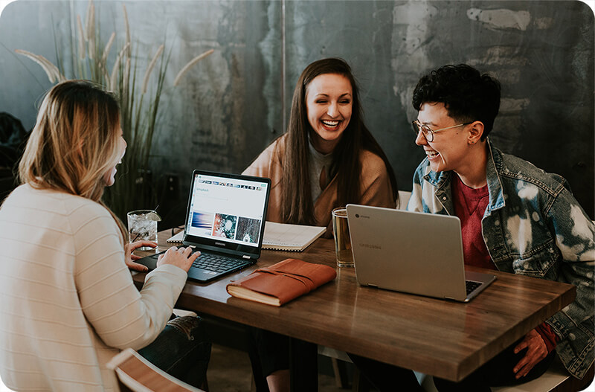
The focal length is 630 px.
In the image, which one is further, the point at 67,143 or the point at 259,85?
the point at 259,85

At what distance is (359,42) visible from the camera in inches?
110

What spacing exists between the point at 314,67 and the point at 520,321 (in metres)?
1.40

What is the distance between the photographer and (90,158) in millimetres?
1469

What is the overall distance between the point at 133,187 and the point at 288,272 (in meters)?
1.81

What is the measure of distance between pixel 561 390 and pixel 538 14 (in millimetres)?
1362

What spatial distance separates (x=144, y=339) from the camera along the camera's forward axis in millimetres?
1445

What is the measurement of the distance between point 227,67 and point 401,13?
999 mm

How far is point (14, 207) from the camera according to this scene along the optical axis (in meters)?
1.44

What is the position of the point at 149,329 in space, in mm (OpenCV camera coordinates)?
(-344, 310, 1454)

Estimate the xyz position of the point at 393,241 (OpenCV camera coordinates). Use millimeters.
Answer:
(234, 111, 1539)

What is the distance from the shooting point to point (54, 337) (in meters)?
1.38

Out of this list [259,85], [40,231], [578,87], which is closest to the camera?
[40,231]

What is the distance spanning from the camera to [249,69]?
10.4 feet

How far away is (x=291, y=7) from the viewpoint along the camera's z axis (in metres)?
2.99

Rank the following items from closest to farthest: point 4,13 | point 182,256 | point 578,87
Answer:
point 182,256
point 578,87
point 4,13

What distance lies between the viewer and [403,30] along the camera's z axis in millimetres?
2660

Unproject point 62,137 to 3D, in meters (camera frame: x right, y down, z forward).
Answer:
(-0.54, -0.13, 1.44)

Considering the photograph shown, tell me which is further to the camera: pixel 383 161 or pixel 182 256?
pixel 383 161

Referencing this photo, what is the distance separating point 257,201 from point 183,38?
5.71 ft

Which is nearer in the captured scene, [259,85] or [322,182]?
[322,182]

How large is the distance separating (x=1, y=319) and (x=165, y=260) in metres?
0.45

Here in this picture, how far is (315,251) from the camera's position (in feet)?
6.50
